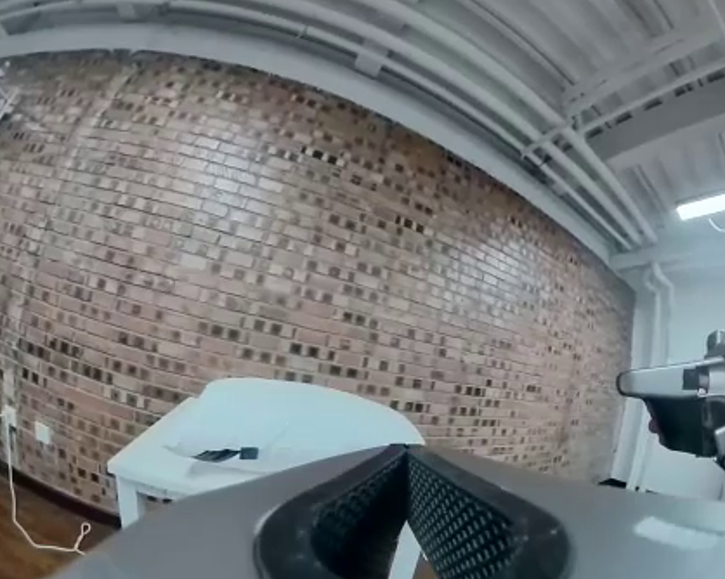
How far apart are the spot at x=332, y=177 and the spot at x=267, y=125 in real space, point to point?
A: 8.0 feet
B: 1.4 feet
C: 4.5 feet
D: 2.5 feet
B
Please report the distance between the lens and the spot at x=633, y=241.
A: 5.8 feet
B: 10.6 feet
A
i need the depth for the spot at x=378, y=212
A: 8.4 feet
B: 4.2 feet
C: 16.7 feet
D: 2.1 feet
B
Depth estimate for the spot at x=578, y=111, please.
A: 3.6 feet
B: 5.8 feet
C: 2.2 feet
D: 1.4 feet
A
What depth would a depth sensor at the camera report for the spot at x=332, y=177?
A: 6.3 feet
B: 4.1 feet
B
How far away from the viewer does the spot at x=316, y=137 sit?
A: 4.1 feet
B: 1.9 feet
A
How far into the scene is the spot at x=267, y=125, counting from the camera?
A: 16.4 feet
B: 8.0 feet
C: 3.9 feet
C
